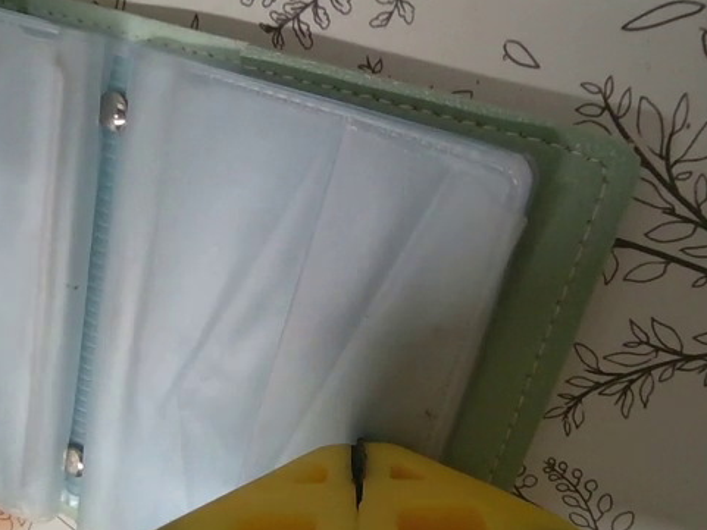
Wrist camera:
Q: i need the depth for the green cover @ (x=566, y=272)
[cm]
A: Approx. 8.2 cm.
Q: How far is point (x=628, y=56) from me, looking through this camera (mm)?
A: Approx. 75 mm.
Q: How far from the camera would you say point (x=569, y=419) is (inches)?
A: Approx. 3.5 in.
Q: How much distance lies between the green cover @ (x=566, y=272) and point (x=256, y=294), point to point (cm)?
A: Approx. 4.7 cm.
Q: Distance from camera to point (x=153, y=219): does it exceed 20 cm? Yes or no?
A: No.
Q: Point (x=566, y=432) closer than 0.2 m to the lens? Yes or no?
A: Yes.
